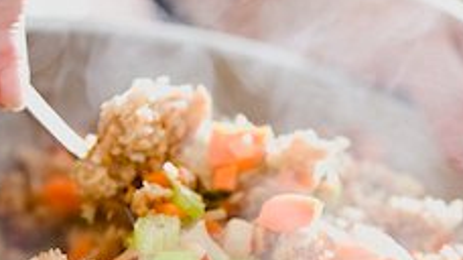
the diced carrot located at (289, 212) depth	55.6 centimetres
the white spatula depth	57.1 centimetres
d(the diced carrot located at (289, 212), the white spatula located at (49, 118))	9.0 centimetres
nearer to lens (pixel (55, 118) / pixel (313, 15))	Pixel (55, 118)
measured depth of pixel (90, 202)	56.3 centimetres
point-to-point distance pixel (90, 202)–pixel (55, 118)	3.3 centimetres
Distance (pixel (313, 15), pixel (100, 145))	21.6 centimetres
